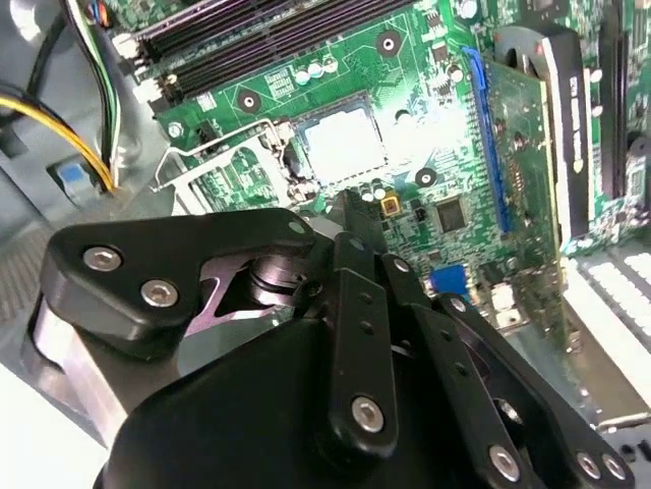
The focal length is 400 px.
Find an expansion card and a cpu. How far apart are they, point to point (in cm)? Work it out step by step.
Expansion card: at (519, 154), depth ≈ 17.7 cm
Cpu: at (345, 143), depth ≈ 21.5 cm
Offset in the image plane ≈ 7.6 cm
Depth offset = 21.5 - 17.7 = 3.8 cm
Straight-line distance = √(offset in the image plane² + depth offset²) = √(7.6² + 3.8²) = 8.5 cm
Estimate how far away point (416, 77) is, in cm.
20.2
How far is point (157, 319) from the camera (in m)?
0.067
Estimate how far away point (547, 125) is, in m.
0.144
